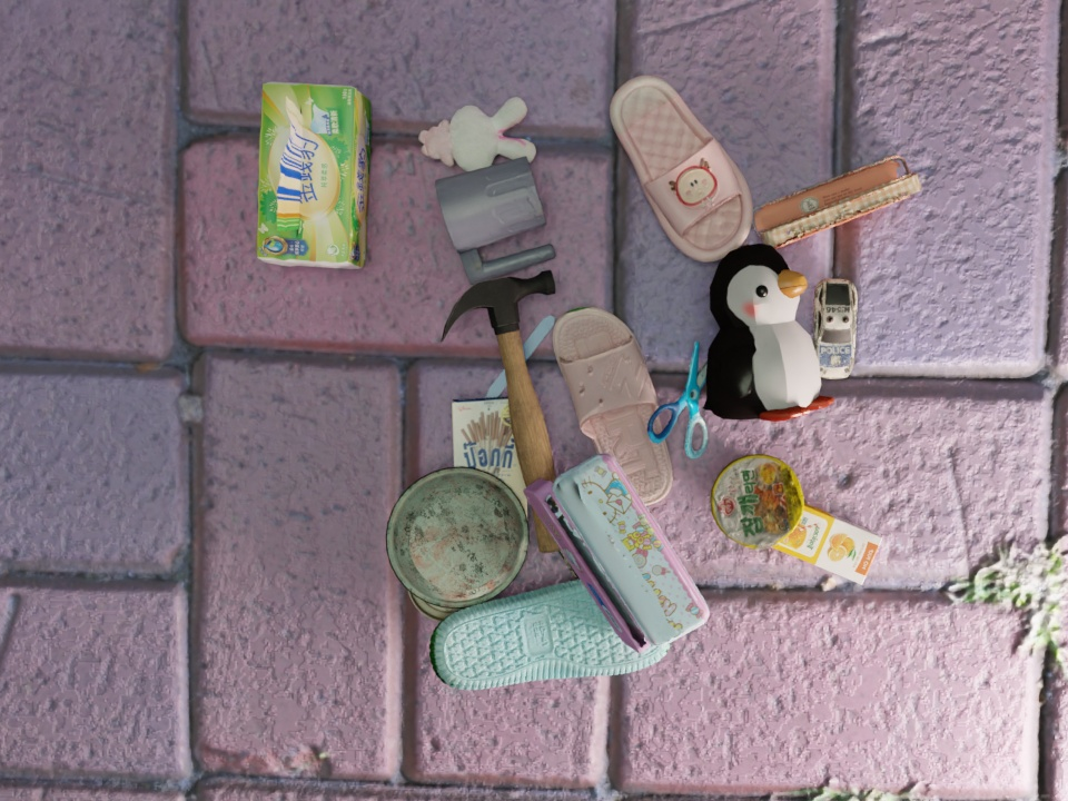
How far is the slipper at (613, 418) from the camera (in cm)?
114.2
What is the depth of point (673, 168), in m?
1.100
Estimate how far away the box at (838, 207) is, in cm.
113.0
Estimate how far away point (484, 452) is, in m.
1.142
